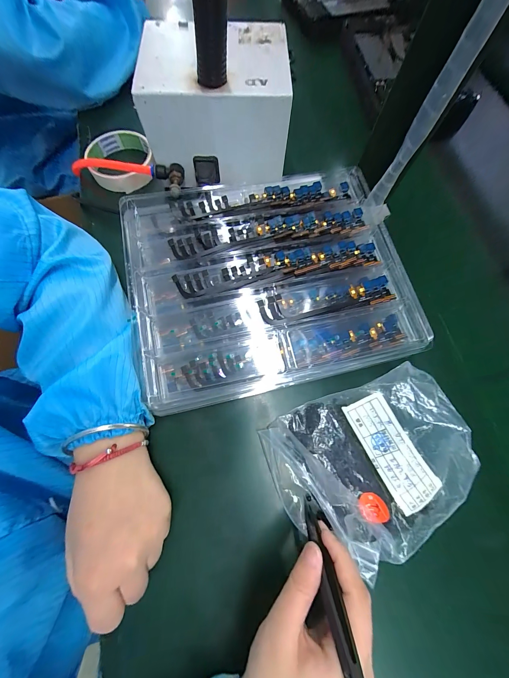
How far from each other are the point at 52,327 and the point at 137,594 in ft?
0.707

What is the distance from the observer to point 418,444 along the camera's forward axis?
0.197 meters

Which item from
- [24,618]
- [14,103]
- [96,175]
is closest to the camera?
[24,618]

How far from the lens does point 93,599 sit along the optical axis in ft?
0.535

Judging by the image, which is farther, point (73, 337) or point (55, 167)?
point (55, 167)

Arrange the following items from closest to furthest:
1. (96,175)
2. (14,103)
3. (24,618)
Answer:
(24,618) < (96,175) < (14,103)

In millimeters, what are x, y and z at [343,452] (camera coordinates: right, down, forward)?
(80, 103, 226)

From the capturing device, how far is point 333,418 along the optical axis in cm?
23.1

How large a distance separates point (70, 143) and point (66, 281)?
450 millimetres

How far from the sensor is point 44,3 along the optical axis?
0.301 meters

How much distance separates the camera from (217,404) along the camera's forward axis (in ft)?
0.826

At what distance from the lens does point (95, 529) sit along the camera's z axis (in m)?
0.177

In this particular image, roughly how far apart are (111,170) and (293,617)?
45.5 centimetres

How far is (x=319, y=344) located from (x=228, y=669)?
0.874 feet

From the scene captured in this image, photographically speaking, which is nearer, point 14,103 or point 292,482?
point 292,482

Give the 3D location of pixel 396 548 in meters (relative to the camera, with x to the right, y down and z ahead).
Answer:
(0.116, 0.171, 0.205)

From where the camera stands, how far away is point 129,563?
0.173 metres

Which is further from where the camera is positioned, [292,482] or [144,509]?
[292,482]

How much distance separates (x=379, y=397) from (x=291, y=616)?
0.160m

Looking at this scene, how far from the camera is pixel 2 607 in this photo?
0.172 metres

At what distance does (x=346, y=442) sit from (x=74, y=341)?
24.8 cm

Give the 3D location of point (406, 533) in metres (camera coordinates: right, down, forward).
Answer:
(0.125, 0.160, 0.206)

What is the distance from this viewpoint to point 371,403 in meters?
0.215
